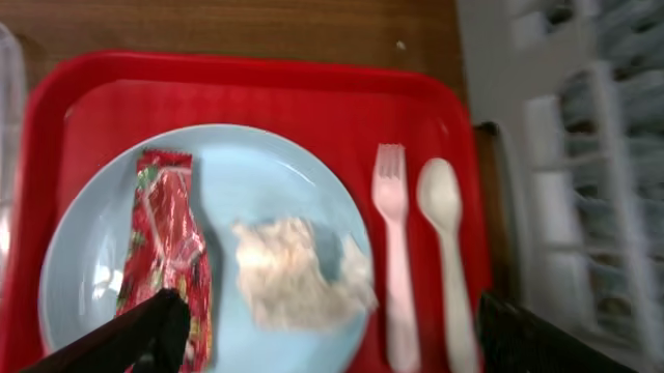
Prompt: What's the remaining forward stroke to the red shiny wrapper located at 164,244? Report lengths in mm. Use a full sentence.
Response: Only counting the approach direction, the red shiny wrapper located at 164,244 is forward of the fingertip plane by 93 millimetres.

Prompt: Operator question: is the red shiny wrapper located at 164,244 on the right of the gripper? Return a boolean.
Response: False

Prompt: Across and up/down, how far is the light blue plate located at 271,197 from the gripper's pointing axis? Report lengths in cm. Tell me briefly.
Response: Move 4.2 centimetres left and 3.5 centimetres down.

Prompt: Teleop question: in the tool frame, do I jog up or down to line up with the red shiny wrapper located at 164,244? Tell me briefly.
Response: Move the gripper down.

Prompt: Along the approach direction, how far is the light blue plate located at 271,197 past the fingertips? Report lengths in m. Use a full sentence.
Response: Along where the gripper points, the separation between its tips and the light blue plate located at 271,197 is 0.133 metres.

